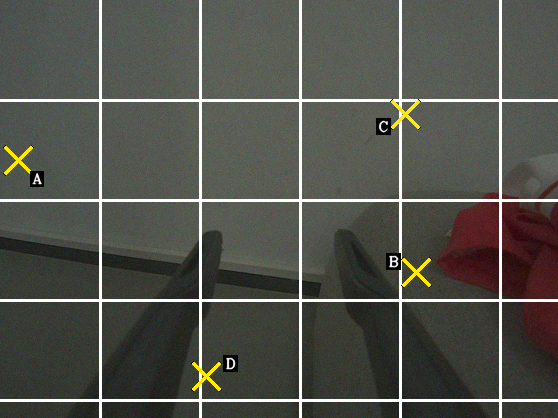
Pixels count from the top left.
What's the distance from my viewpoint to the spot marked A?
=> The spot marked A sits about 53.0 cm away.
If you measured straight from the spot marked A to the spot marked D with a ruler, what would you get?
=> Straight line: 52.3 cm.
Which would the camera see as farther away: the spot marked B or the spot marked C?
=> My answer is the spot marked C.
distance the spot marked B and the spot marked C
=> Approximately 27.8 cm.
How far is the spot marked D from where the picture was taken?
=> I'd say 43.2 cm.
